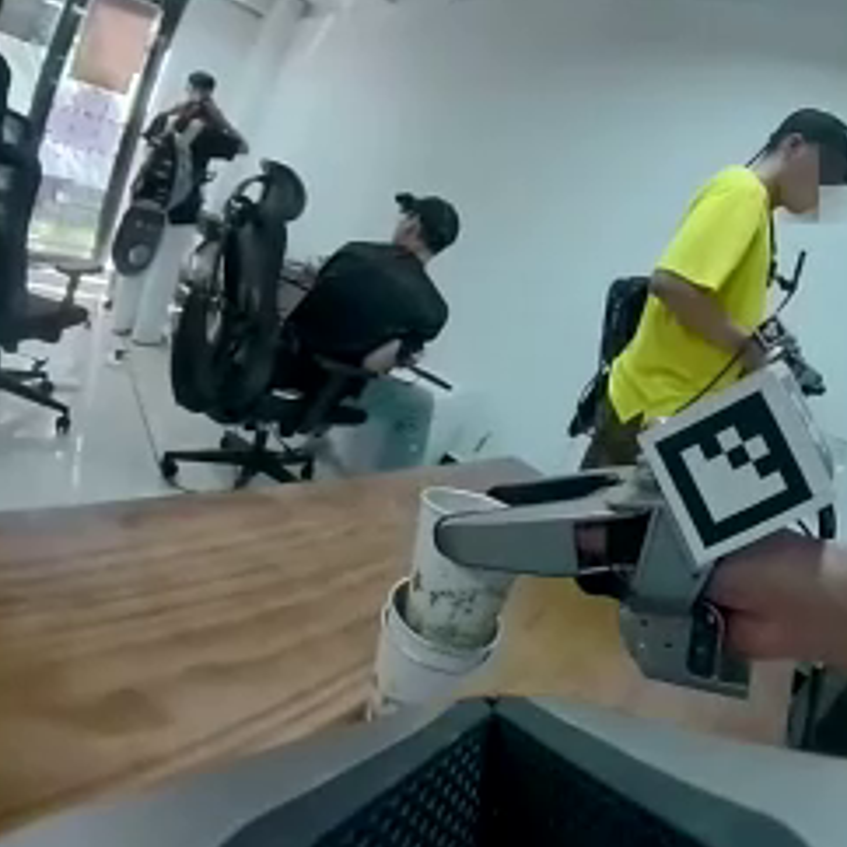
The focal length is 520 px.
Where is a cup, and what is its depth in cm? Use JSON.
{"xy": [456, 603], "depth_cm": 29.2}
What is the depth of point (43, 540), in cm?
35.1
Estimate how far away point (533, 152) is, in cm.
246.9
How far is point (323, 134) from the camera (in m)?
3.39
